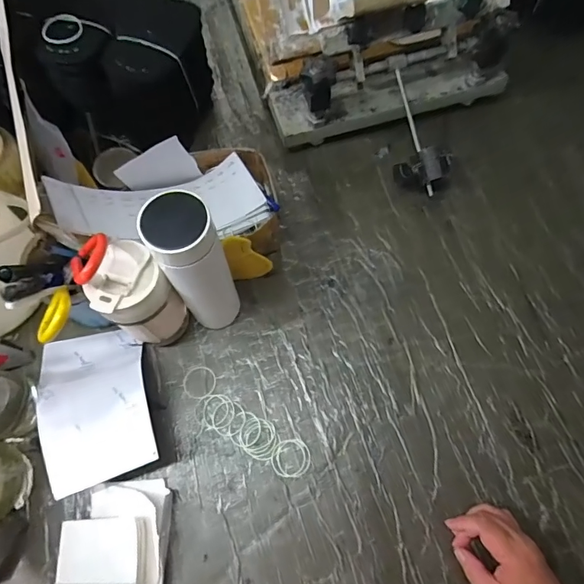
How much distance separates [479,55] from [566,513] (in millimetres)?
596

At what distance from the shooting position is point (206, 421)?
52.7 cm

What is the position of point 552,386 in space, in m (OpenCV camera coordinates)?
(0.329, 0.120, 0.533)

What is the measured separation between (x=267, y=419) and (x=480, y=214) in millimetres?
420

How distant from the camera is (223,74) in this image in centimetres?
71.9

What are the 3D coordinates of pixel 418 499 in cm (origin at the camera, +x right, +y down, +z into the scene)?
(14.7, 24.1, 49.1)

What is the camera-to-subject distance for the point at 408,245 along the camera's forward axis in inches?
24.12

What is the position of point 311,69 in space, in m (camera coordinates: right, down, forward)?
(0.025, -0.286, 0.543)

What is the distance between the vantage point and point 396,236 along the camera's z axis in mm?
618

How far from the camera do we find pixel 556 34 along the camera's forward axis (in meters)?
0.72

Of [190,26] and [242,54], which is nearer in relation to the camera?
[190,26]

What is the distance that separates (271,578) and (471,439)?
0.28m

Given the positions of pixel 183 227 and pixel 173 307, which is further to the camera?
pixel 173 307

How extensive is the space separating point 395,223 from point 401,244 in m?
0.04

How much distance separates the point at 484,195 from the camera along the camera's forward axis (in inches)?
24.42

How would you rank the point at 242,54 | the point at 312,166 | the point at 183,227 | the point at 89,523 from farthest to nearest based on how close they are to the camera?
the point at 242,54
the point at 312,166
the point at 89,523
the point at 183,227

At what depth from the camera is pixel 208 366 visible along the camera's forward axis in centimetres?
55.0

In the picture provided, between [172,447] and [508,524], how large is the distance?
38.2cm

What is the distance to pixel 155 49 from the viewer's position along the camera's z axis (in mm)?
556

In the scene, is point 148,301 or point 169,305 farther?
point 169,305

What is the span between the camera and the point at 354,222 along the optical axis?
628 millimetres

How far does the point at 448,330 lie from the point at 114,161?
0.50 meters

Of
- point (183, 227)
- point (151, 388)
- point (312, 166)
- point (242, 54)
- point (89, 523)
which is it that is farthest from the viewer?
point (242, 54)
